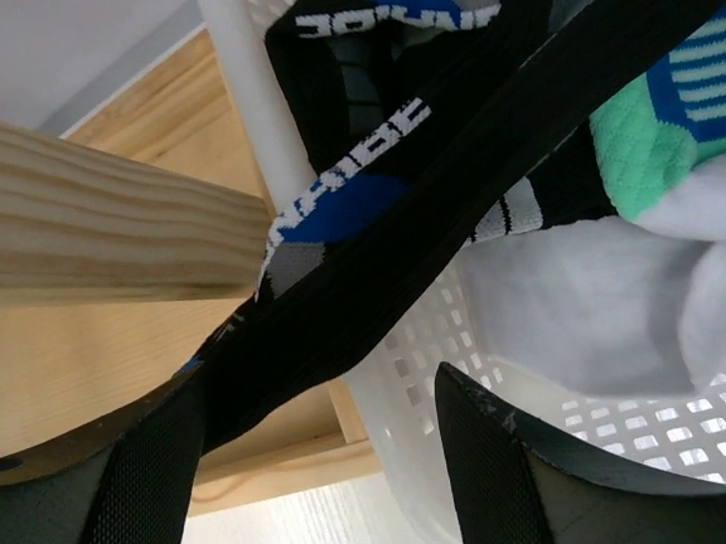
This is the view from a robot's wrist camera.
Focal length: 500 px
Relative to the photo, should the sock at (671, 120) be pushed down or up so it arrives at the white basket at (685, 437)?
down
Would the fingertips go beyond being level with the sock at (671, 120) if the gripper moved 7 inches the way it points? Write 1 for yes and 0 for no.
1
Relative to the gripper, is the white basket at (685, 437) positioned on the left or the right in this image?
right
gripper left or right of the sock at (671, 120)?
left
